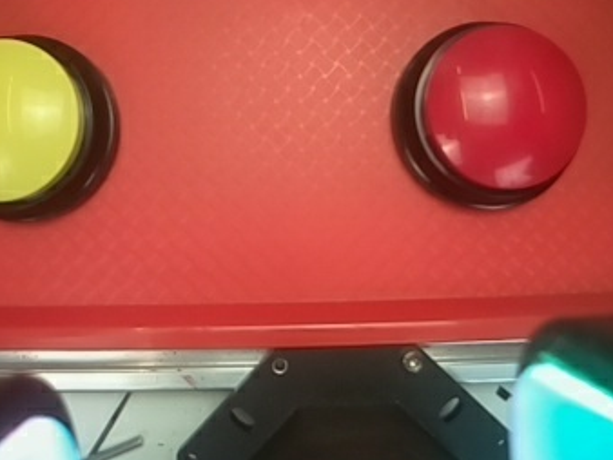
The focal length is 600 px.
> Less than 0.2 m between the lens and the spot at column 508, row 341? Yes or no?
No.
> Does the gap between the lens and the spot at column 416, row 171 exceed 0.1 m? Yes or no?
Yes.
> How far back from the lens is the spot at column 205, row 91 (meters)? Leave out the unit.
0.285
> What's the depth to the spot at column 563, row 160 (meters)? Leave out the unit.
0.264
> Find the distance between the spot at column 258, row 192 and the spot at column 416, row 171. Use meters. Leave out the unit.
0.075
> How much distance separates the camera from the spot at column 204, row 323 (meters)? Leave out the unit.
0.276
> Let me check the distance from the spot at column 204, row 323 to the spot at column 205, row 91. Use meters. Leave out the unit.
0.110
